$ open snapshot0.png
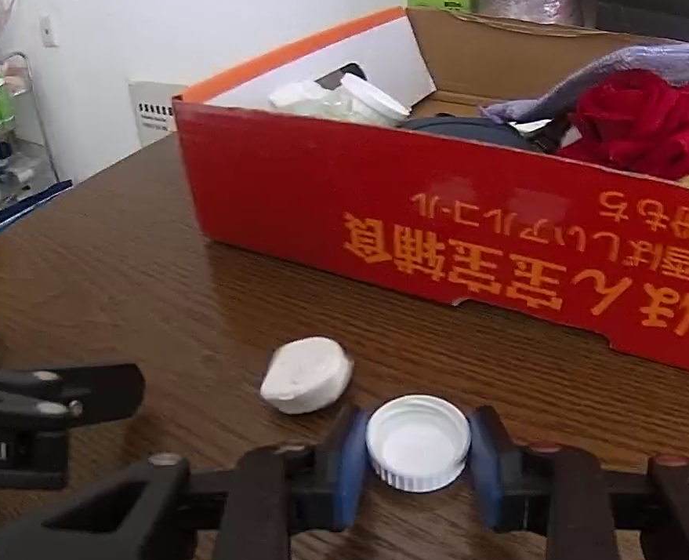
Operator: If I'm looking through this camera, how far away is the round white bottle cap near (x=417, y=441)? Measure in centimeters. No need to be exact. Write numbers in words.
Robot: Fifteen centimetres.
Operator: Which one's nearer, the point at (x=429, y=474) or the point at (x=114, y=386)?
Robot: The point at (x=429, y=474).
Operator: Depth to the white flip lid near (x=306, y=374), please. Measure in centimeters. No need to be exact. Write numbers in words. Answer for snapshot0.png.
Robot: Nineteen centimetres.
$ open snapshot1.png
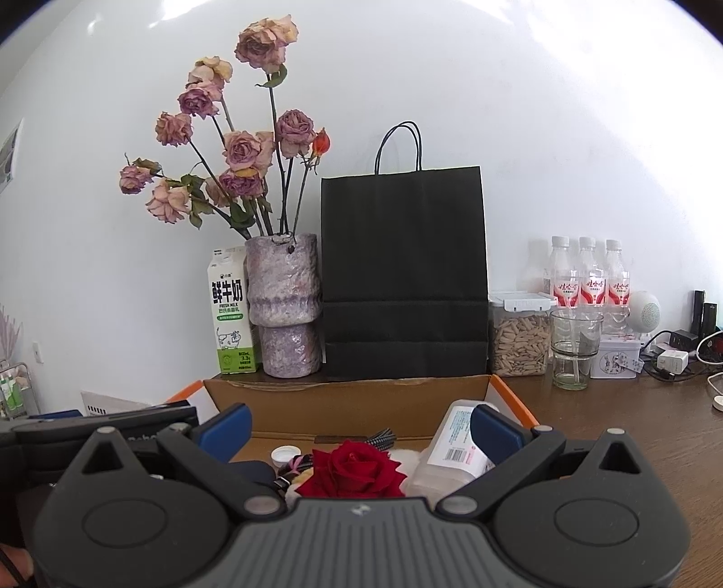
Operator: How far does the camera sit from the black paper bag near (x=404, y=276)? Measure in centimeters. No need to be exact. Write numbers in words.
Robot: Fifty centimetres.
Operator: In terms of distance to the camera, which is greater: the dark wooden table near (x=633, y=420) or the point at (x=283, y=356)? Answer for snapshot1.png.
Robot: The point at (x=283, y=356).
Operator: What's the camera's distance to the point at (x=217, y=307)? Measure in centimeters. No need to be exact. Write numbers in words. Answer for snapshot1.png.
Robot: Fifty-eight centimetres.
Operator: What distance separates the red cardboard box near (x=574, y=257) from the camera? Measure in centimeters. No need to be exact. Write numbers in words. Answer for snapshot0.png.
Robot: Eighteen centimetres.
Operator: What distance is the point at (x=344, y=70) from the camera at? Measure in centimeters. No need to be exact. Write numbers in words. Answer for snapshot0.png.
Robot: Thirty-four centimetres.
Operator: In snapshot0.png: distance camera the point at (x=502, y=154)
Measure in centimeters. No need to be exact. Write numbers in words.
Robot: Seventeen centimetres.
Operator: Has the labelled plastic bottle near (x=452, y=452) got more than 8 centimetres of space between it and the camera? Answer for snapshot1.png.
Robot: Yes.
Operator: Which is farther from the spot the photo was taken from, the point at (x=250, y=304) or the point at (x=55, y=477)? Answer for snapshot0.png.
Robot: The point at (x=250, y=304).
